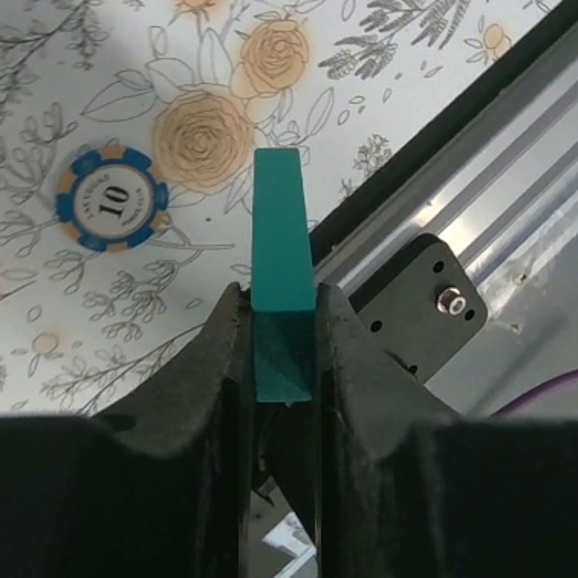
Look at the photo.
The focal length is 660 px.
grip width for the teal block near (280, 234) ... 1.3 centimetres
the teal block near (280, 234) z-depth ... 15.8 centimetres
